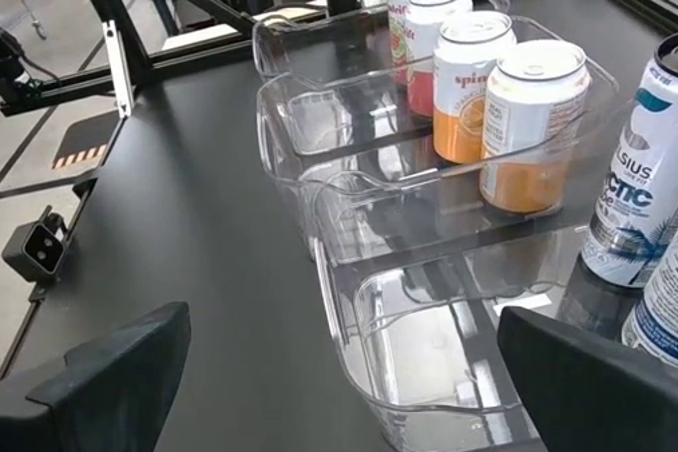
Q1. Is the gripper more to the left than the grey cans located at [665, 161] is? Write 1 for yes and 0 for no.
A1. 1

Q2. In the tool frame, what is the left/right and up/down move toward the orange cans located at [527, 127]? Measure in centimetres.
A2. Right: 14.5 cm, up: 2.5 cm.

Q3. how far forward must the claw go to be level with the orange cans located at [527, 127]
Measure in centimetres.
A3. About 21.6 cm.

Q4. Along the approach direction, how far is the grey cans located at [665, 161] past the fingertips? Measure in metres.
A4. About 0.133 m.

